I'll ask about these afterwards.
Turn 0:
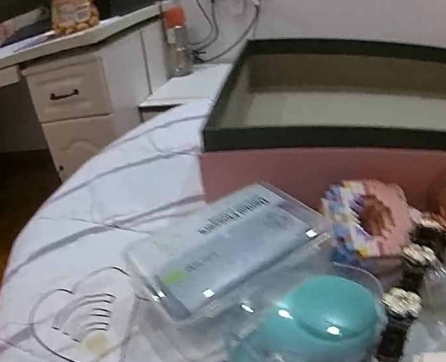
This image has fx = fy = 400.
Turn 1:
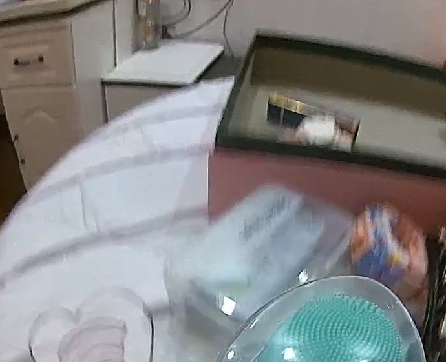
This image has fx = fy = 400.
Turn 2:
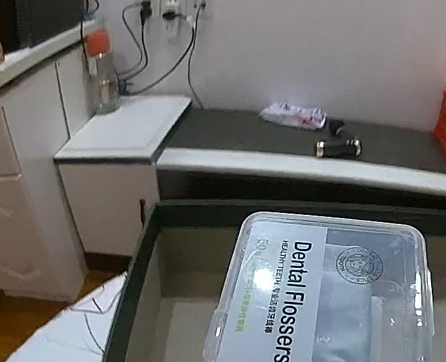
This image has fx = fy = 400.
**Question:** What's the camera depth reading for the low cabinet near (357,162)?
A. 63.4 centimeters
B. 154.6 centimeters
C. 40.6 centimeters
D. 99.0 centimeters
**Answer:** D.

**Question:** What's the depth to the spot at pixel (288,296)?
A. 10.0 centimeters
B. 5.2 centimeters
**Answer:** A.

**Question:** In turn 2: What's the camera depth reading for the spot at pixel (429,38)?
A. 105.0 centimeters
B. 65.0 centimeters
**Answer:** A.

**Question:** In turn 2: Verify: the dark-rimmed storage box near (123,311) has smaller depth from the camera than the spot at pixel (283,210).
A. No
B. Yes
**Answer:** B.

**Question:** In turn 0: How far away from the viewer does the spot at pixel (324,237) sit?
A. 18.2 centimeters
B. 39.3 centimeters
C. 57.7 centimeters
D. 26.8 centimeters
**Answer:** A.

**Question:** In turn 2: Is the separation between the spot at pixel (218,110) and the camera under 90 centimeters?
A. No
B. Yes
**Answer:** A.

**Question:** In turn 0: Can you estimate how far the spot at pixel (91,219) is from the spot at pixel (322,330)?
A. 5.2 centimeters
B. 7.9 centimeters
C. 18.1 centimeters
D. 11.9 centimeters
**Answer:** C.

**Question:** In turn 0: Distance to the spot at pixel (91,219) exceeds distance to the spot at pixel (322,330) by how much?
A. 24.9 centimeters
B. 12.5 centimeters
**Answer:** B.

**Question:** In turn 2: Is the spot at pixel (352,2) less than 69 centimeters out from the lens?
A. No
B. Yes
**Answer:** A.

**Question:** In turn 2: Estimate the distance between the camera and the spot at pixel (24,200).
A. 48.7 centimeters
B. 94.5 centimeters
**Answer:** B.

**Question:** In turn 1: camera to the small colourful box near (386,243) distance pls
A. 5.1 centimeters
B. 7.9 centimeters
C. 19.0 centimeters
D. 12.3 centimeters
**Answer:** C.

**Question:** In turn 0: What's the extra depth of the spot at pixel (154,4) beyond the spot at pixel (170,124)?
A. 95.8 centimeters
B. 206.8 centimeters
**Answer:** A.

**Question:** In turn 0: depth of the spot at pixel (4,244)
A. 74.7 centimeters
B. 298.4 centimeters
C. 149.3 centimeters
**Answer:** C.

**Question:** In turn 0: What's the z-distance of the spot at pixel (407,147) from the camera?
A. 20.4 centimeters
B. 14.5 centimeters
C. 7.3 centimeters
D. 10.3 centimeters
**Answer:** A.

